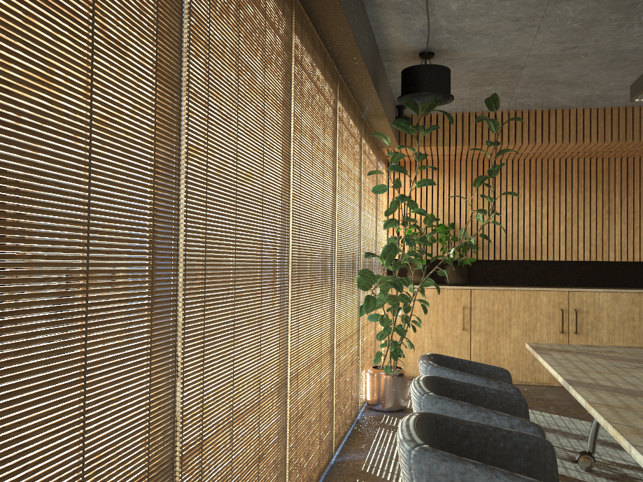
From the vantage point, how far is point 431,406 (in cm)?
297

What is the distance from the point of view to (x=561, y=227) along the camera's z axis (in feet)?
28.4

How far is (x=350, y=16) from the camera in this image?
4020mm

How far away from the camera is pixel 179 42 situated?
2.04 metres

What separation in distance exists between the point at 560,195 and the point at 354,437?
197 inches

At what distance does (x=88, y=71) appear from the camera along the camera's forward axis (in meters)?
1.52

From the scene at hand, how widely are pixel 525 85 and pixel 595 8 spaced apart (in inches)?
79.7

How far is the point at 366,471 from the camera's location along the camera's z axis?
4.63 m

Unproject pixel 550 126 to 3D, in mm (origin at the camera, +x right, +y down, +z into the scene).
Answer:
(2820, -1405, 7658)

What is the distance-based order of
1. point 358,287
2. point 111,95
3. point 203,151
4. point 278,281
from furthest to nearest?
point 358,287 > point 278,281 > point 203,151 > point 111,95

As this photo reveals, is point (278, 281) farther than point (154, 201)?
Yes

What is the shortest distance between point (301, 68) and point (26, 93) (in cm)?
258

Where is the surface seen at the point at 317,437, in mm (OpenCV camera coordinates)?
(-29, 1346, 4232)

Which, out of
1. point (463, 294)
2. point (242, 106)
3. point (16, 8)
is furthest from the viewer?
point (463, 294)

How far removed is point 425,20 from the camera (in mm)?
4955

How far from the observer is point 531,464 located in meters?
2.56

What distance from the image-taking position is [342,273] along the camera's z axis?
205 inches

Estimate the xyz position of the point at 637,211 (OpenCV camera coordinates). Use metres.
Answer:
(4.32, -0.40, 8.48)

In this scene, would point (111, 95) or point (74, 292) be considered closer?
point (74, 292)

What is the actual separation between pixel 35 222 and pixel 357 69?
3.24 metres

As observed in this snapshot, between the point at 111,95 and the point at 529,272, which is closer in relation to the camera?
the point at 111,95

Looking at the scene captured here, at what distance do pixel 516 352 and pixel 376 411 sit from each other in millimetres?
2579

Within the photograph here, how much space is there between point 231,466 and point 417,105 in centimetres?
394
